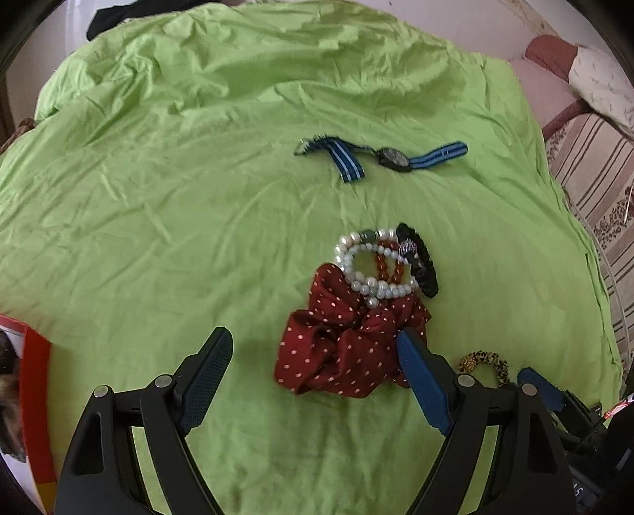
From this vantage point, how far off is the point at (140, 308), in inches? Return JSON. -> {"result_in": 4.8}
Where in the image can you see the watch? Return JSON. -> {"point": [392, 158]}
Give a pixel on a red dotted scrunchie, and its distance along the optical axis in inches. Return JSON. -> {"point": [340, 349], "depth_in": 4.1}
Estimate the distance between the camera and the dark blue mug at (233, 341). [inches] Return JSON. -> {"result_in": null}
Give the pixel coordinates of the green bedsheet. Return JSON. -> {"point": [158, 197]}
